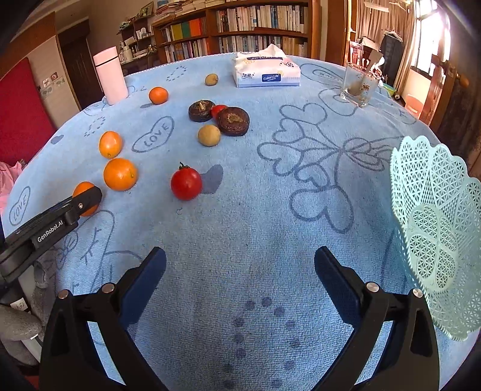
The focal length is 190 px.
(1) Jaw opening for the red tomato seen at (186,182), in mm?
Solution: 29 millimeters
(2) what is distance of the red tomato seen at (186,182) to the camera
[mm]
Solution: 153 millimeters
